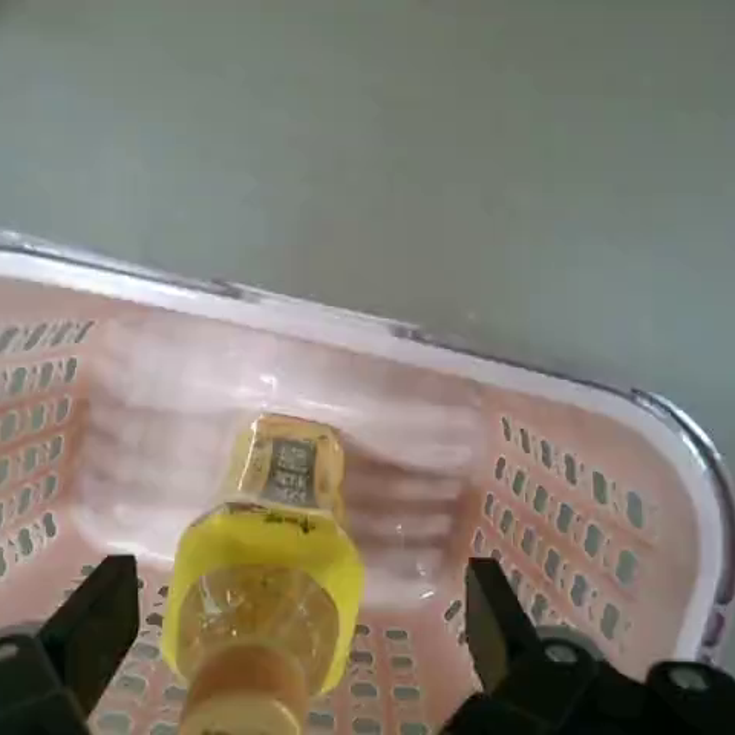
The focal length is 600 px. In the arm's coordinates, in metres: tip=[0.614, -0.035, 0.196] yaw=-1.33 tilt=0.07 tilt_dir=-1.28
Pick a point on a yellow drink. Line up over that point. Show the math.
Yellow drink: at (259, 588)
Where the gripper would land: (305, 520)
Offset right in the picture ≈ -0.013 m
Offset up in the picture ≈ -0.009 m
Picture right, in the arm's axes = (cos(yaw), sin(yaw)) = (cos(-1.33), sin(-1.33)) = (0.238, -0.971)
Picture up, in the arm's axes = (-sin(yaw), cos(yaw)) = (0.971, 0.238)
Move = offset right × picture right + offset up × picture up = -0.013 × (0.238, -0.971) + (-0.009) × (0.971, 0.238) = (-0.012, 0.010) m
Target = tip + move = (0.614, -0.035) + (-0.012, 0.010) = (0.602, -0.025) m
Distance to move = √((-0.012)² + 0.010²) = 0.016 m
Lined up before moving (within 0.02 m)? 0.016 < 0.02, so yes
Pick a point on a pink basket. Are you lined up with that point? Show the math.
Pink basket: at (578, 506)
Where the gripper would land: (305, 520)
Offset right in the picture ≈ 0.116 m
Offset up in the picture ≈ -0.016 m (as if seen from straight overhead; perspective puts the point's pixel above the landing spot)
Picture right, in the arm's axes = (cos(yaw), sin(yaw)) = (cos(-1.33), sin(-1.33)) = (0.238, -0.971)
Picture up, in the arm's axes = (-sin(yaw), cos(yaw)) = (0.971, 0.238)
Move = offset right × picture right + offset up × picture up = 0.116 × (0.238, -0.971) + (-0.016) × (0.971, 0.238) = (0.012, -0.116) m
Target = tip + move = (0.614, -0.035) + (0.012, -0.116) = (0.626, -0.151) m
Distance to move = √(0.012² + (-0.116)²) = 0.117 m
Lined up (within 0.02 m)? 0.117 ≥ 0.02, so no
